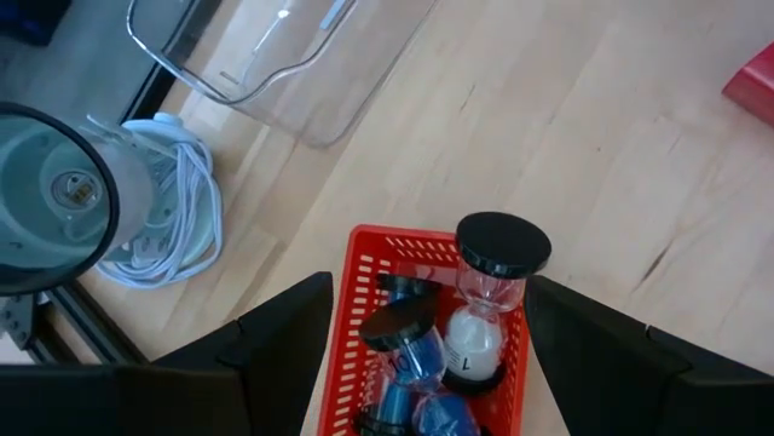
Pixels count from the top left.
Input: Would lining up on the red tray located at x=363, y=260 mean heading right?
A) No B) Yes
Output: A
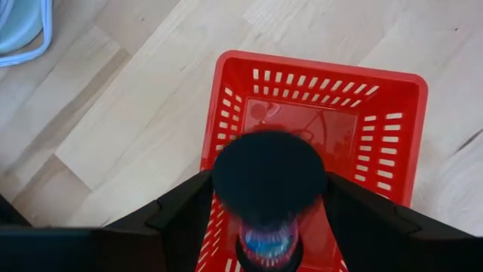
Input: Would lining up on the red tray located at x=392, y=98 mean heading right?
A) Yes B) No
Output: A
